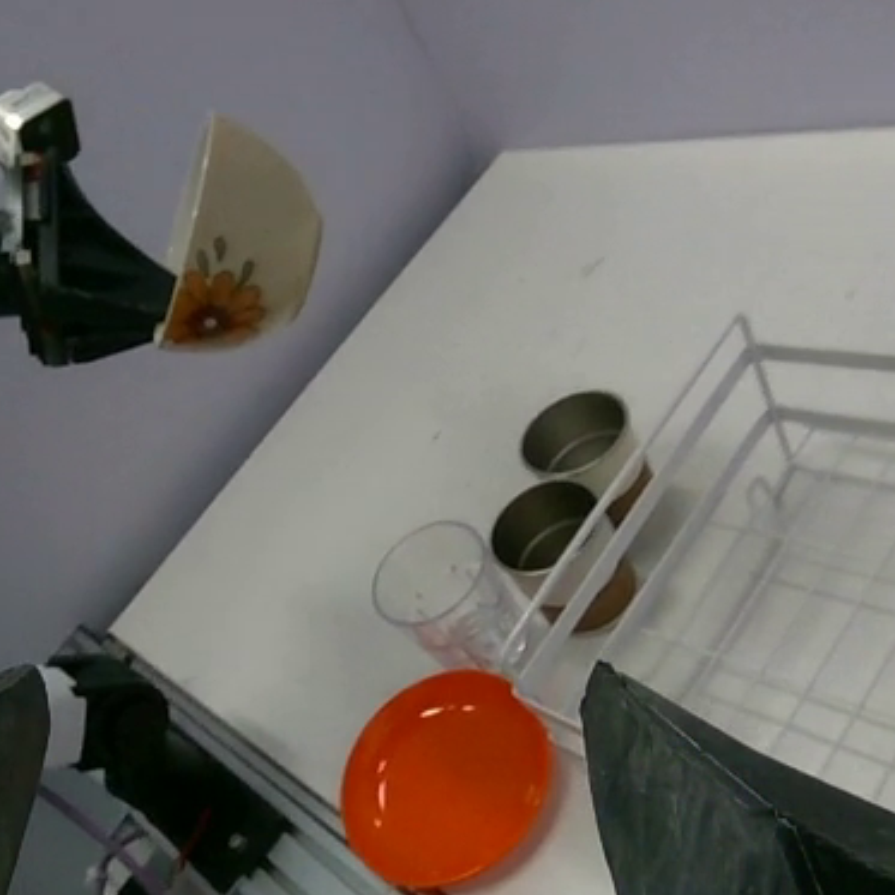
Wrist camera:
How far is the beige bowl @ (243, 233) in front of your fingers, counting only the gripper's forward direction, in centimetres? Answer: About 30.0 centimetres
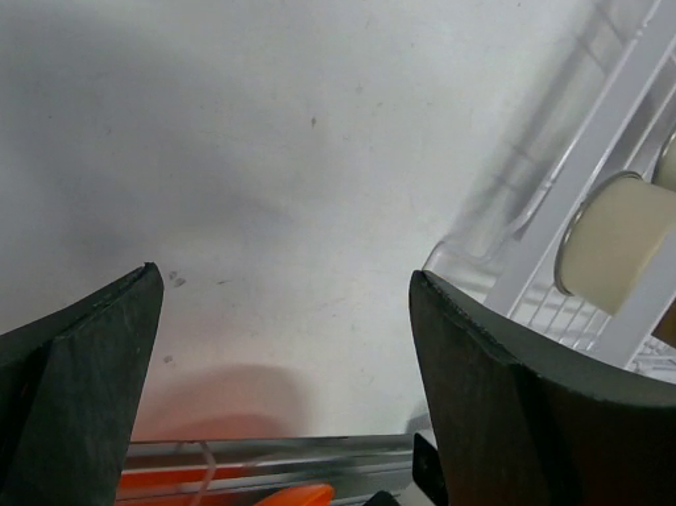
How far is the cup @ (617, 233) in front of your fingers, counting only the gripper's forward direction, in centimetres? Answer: About 7.6 centimetres
